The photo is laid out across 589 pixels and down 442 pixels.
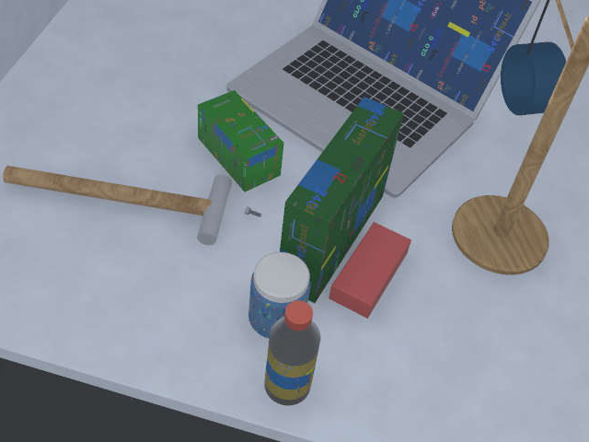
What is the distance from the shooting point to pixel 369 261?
1.07 metres

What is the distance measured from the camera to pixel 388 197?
1189 millimetres

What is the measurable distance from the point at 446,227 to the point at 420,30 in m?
0.36

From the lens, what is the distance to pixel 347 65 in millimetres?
1355

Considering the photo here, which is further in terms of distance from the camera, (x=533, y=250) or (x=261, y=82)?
(x=261, y=82)

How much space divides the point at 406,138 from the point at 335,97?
0.14m

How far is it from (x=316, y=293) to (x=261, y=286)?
0.377 ft

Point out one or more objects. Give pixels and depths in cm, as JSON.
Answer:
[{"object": "hammer", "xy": [134, 195], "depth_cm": 112.0}, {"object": "laptop", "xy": [391, 68], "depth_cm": 135.8}, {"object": "box", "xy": [239, 140], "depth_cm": 113.8}]

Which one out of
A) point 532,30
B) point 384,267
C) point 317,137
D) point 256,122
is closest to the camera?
point 384,267

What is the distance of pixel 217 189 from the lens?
1.14 m

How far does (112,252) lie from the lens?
1.08 metres

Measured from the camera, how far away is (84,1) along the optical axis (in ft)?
4.67

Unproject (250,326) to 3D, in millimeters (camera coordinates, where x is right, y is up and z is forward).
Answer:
(-56, -136, 1027)

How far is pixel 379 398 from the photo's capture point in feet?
3.20

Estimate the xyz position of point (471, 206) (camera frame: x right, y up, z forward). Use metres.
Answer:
(0.264, 0.021, 1.172)

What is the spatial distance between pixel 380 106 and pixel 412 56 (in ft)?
1.03

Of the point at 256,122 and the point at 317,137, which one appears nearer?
the point at 256,122

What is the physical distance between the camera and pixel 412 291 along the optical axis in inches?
42.62
